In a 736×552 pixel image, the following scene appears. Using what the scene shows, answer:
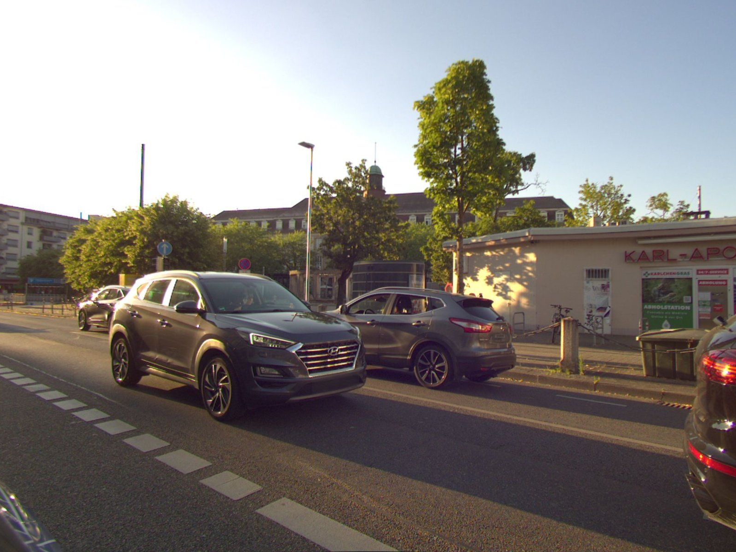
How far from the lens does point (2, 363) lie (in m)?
8.84

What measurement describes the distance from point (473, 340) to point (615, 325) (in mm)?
12808

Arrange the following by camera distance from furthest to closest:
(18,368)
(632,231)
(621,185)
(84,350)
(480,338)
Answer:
(621,185) → (632,231) → (84,350) → (18,368) → (480,338)

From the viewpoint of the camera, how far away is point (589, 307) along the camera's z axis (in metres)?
17.5

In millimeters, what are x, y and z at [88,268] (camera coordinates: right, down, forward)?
(-21325, -519, 35243)

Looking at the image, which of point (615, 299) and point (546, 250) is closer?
point (615, 299)

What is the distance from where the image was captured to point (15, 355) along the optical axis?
9988 millimetres

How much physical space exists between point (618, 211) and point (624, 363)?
2782 centimetres

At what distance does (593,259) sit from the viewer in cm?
1750

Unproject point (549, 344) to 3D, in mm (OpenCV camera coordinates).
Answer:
(5306, 1953, 13318)

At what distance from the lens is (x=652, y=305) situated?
16.5m

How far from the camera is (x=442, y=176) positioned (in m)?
10.9

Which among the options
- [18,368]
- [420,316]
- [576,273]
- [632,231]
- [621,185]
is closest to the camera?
[420,316]

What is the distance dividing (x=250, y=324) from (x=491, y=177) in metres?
8.55

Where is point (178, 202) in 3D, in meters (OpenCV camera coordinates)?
(-12.34, -4.66, 29.99)

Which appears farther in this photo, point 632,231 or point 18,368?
point 632,231

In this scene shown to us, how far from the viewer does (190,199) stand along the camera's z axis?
3008 cm

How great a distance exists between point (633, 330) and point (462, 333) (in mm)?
12896

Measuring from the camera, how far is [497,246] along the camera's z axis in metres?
20.2

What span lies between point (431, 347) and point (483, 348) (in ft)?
2.93

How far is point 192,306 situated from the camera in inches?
213

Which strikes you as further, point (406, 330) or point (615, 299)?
point (615, 299)

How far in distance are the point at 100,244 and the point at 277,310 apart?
3064cm
